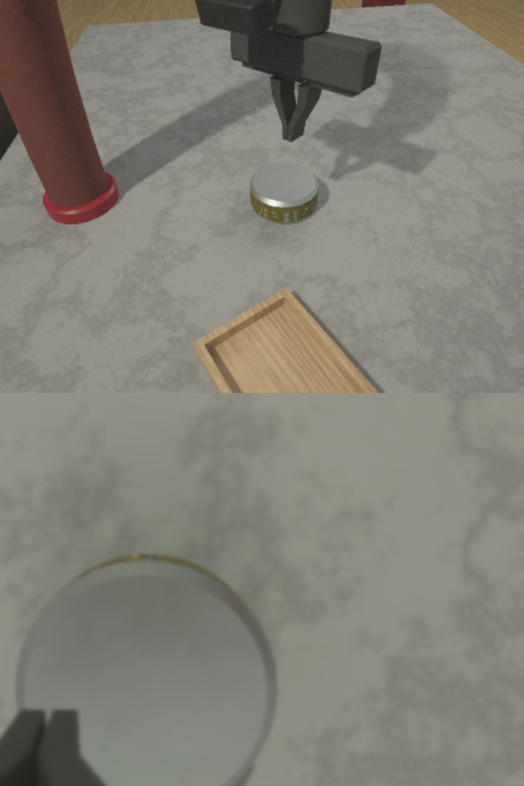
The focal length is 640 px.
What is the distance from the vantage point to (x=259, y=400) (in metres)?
0.227

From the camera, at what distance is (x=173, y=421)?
22.3 cm

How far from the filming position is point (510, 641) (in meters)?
0.253

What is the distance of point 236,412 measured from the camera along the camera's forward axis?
0.226 meters

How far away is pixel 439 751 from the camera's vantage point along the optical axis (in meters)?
0.255

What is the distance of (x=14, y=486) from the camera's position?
0.217m

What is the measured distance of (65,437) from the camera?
21.8cm
